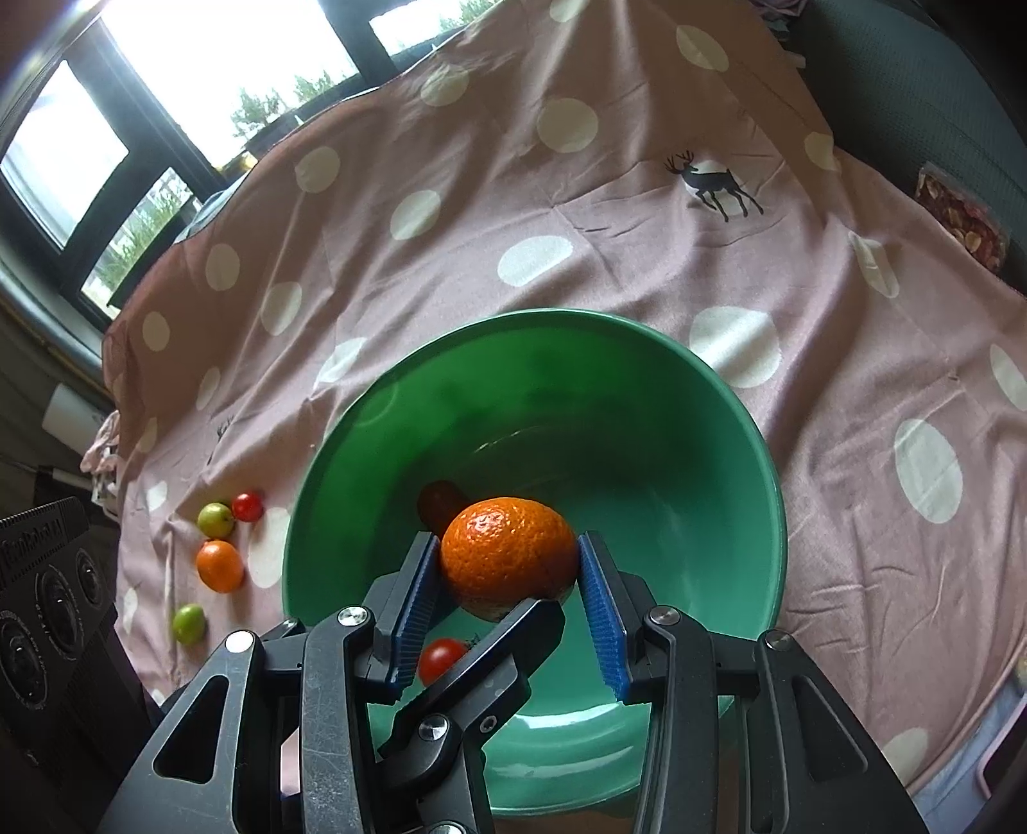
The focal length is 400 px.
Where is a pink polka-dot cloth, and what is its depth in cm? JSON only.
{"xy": [578, 225], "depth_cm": 31.5}
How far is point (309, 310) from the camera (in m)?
0.387
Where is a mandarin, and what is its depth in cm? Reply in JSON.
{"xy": [508, 552], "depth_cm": 10.1}
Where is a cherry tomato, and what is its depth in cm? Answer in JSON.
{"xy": [441, 659], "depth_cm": 16.5}
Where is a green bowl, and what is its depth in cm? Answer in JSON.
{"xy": [739, 450], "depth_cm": 11.9}
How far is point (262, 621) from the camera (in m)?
0.244
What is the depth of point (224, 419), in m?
0.396
